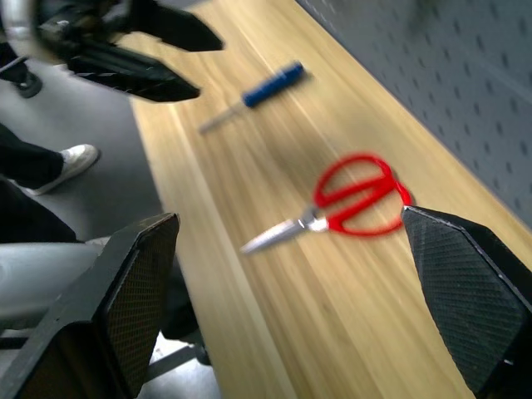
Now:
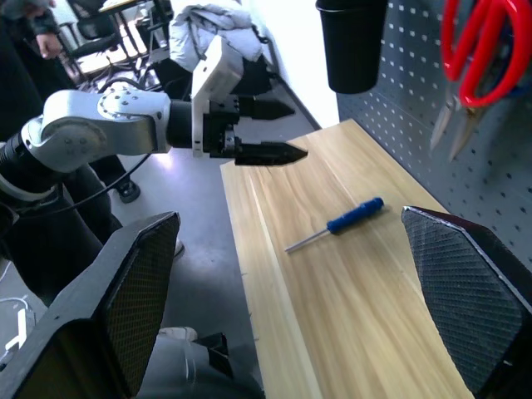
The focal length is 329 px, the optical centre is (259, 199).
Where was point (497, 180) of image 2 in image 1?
[424, 23]
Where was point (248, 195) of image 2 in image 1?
hidden
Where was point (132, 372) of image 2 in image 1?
on the gripper
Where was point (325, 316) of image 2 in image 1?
[245, 196]
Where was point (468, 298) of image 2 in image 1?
on the gripper
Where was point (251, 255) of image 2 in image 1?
[160, 146]
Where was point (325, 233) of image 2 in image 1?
[239, 105]
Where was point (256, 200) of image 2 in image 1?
hidden
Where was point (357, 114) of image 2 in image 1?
out of view
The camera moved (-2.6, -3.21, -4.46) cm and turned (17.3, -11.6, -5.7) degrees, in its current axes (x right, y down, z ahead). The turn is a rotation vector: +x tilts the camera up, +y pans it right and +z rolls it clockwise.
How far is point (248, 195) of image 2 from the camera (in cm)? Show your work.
Same point in image 1: hidden, so can't triangulate
Depth by eye ≈ 58.3 cm
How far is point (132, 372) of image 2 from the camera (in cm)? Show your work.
Same point in image 1: it moves with the camera, so can't triangulate
Depth by eye ≈ 6.8 cm
